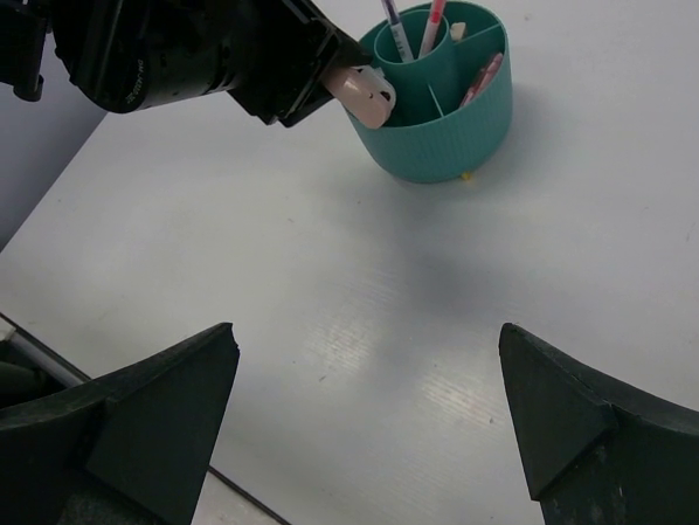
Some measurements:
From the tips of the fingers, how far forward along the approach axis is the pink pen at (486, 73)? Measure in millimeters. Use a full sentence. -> The pink pen at (486, 73) lies ahead of the gripper tips, along the gripper axis, by 290 mm.
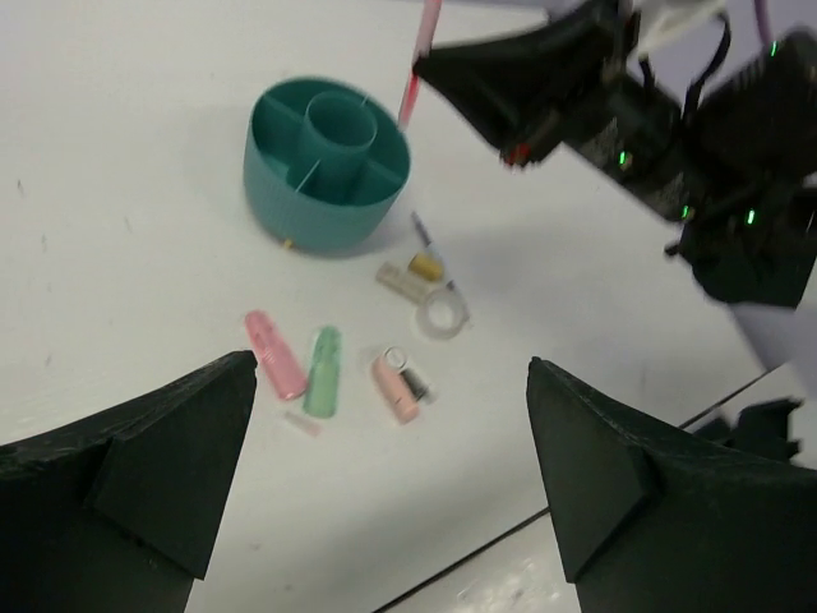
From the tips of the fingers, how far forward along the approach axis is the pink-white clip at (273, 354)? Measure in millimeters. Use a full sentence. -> The pink-white clip at (273, 354) lies ahead of the gripper tips, along the gripper axis, by 165 mm.
